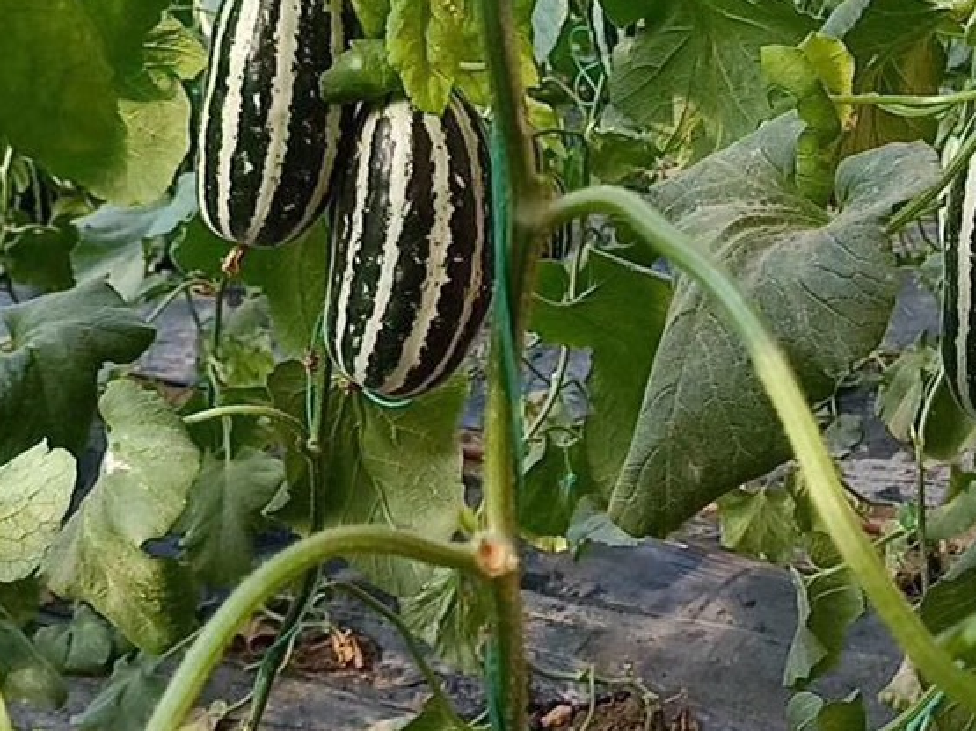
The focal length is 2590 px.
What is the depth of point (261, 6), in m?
1.203
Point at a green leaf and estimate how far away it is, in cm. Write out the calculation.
Position in the image: (786, 290)
Opposite edges: (642, 533), (864, 153)
Apparent size = √((864 − 642)² + (533 − 153)²) = 440 px
Physical size ≈ 18.3 cm
Depth = focal length × physical size / apparent size = 2590 × 18.3 / 440 = 107.7 cm
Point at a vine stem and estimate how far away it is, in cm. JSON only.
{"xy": [799, 438], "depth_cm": 78.6}
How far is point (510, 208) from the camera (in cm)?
92.1
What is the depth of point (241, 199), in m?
1.206
